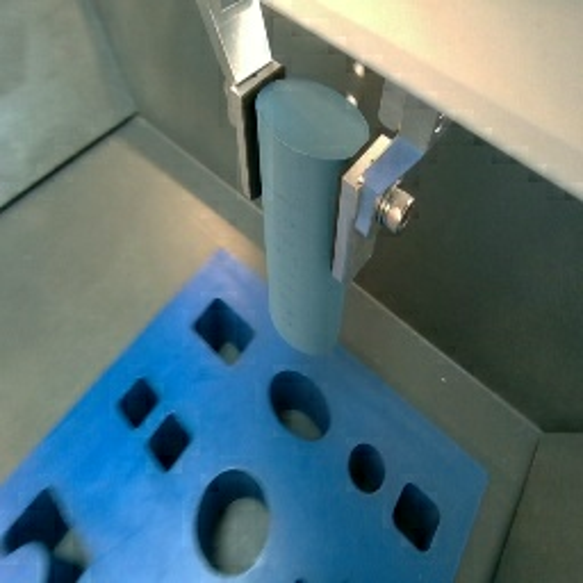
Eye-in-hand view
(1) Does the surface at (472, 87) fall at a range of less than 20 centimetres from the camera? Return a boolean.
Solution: True
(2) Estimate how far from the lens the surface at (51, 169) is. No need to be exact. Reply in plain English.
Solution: The camera is separated from the surface at (51, 169) by 44 centimetres.
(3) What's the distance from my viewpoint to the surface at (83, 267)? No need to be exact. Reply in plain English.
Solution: The surface at (83, 267) appears at a camera distance of 37 centimetres.
